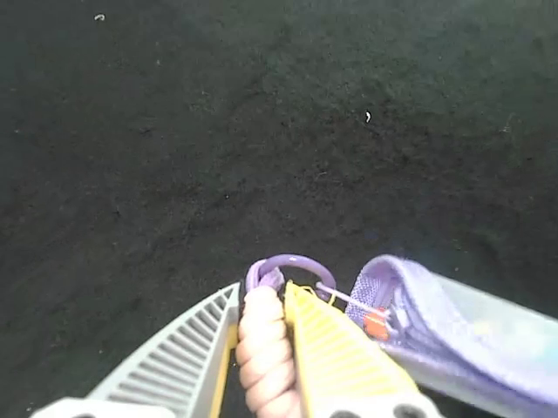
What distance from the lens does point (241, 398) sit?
181 mm

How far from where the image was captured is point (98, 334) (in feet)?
0.60

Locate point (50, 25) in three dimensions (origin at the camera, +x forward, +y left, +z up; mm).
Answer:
(247, 136, 112)

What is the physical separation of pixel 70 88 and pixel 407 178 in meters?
0.20

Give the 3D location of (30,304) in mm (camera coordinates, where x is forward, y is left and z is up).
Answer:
(187, 112, -46)

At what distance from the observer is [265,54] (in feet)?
0.83

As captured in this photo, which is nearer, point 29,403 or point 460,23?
point 29,403

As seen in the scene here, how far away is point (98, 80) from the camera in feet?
0.77

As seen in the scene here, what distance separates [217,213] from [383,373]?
5.44 inches

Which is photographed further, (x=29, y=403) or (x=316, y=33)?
(x=316, y=33)

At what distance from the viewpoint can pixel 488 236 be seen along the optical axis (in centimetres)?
21.7

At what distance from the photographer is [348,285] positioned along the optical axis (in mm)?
202

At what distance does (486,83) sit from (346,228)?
14.2cm

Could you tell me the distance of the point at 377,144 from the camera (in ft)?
0.77

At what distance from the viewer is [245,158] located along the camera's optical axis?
224 millimetres

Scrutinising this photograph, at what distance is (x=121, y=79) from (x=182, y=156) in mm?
63

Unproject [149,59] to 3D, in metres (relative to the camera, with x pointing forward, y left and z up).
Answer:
(0.243, 0.073, 0.090)

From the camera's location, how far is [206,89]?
0.783 ft

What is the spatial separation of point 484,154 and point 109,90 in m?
0.23

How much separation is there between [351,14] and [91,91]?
0.578 ft

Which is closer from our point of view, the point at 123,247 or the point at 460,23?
the point at 123,247
